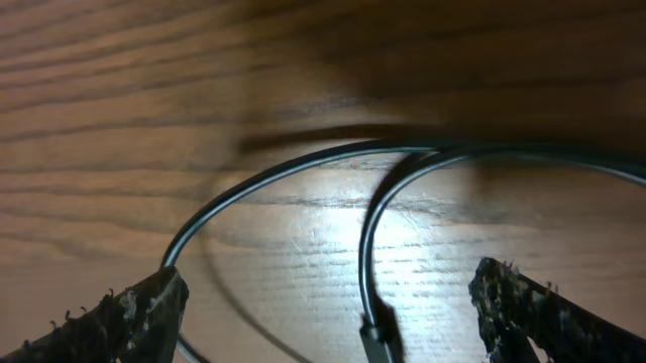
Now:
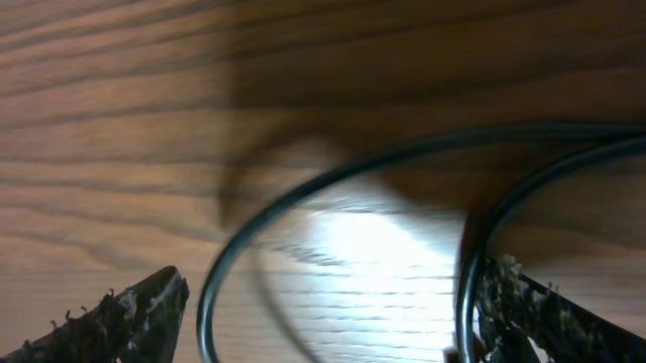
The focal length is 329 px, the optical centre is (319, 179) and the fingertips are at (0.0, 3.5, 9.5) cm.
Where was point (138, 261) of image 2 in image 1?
[100, 252]
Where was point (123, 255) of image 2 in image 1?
[87, 248]
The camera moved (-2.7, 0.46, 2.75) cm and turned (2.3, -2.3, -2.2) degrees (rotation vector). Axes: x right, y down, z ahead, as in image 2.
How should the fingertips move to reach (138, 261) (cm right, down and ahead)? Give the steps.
Match in image 1: (100, 252)
Lens distortion: small
Without the rotation = (100, 252) rotated by (-2.3, 2.3, 2.2) degrees = (114, 256)
Disparity in x = 114 - 138 = -24 px
Pixels from centre = 114 - 319 = -205 px
Depth = (focal length · move right - pixels from centre · move ahead) / disparity = (329 · (-2.7) - (-205) · 2.75) / (-24) = (-888.3 - (-563.75)) / (-24) = -324.55 / (-24) = 13.5 cm
Right of the camera = (x - centre x) · depth / focal length = (138 - 319) · 13.5 / 329 = -7.4 cm
Down from the camera = (y - centre y) · depth / focal length = (261 - 179) · 13.5 / 329 = 3.4 cm
Offset = (right, down, depth) - fingertips = (-7.4, 3.4, 13.5) - (0.0, 3.5, 9.5) = (-7.4, -0.1, 4.0) cm
Between the fingers? no
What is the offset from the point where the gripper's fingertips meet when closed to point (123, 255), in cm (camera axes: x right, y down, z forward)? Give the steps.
Match in image 1: (87, 248)
Lens distortion: small, but there's too little parallax to triangulate reliably
Estimated depth ≈ 13.4 cm
Right of the camera = (x - centre x) · depth / focal length = (123 - 319) · 13.4 / 329 = -8.0 cm
Down from the camera = (y - centre y) · depth / focal length = (255 - 179) · 13.4 / 329 = 3.1 cm
Offset = (right, down, depth) - fingertips = (-8.0, 3.1, 13.4) - (0.0, 3.5, 9.5) = (-8.0, -0.4, 3.9) cm
Between the fingers? no
